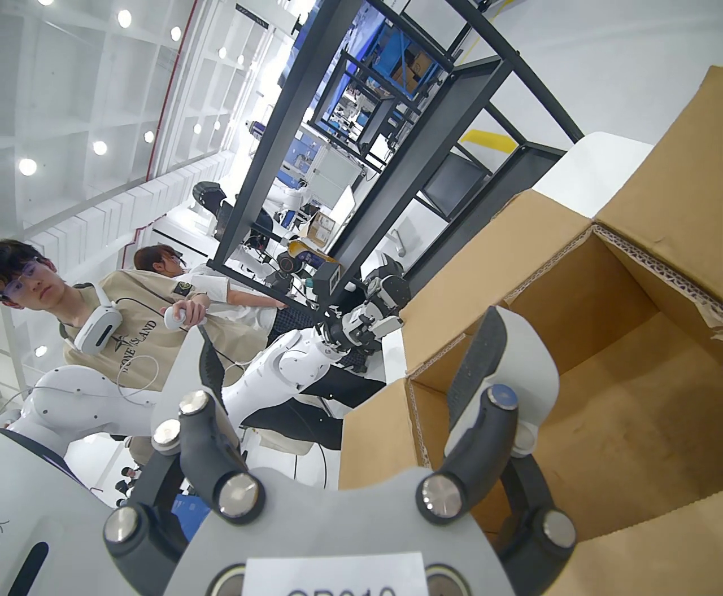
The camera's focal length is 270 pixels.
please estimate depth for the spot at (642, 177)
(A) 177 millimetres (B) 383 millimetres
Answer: (A)
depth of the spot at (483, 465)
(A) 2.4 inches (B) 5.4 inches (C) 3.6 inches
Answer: (A)
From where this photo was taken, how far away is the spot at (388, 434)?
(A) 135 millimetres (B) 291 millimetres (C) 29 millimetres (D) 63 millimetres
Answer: (B)
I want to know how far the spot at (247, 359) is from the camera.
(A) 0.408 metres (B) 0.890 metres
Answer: (B)
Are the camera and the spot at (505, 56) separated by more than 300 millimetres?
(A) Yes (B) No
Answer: (A)
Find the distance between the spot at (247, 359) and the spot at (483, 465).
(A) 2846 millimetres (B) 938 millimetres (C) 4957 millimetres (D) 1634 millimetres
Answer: (B)
